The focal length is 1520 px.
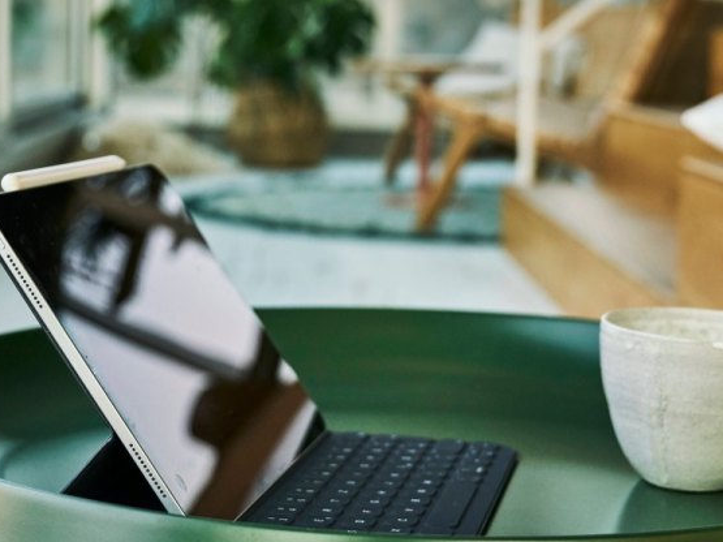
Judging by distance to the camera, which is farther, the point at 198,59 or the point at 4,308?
the point at 198,59

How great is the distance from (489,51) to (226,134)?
4.00 feet

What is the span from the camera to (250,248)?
403cm

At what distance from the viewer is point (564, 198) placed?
149 inches

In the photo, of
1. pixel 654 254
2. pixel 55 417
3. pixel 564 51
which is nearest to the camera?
pixel 55 417

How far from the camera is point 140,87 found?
24.4 feet

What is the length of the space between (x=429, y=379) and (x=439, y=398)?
0.03m

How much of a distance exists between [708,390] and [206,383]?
0.84 feet

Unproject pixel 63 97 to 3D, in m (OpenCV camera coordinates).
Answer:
(-1.26, -0.73, 6.35)

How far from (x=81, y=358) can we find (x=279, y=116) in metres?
5.62

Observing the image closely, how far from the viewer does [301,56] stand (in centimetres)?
627

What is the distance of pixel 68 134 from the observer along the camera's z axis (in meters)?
6.14

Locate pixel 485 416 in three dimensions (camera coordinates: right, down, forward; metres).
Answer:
(0.07, 0.09, 0.94)

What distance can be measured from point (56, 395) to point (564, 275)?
7.91 feet

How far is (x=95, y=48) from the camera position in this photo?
6.87 meters

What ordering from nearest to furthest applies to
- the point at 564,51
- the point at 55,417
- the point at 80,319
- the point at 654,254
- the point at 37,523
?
1. the point at 37,523
2. the point at 80,319
3. the point at 55,417
4. the point at 654,254
5. the point at 564,51

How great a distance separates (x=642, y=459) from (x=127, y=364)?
27 cm

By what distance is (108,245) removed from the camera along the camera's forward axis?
0.80 metres

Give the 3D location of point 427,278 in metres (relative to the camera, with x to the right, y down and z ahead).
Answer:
(0.16, 0.02, 3.66)

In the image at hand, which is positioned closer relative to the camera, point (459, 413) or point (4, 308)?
point (459, 413)

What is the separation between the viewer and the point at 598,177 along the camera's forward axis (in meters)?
3.99

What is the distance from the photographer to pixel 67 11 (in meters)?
6.52

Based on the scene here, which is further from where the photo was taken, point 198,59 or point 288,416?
point 198,59
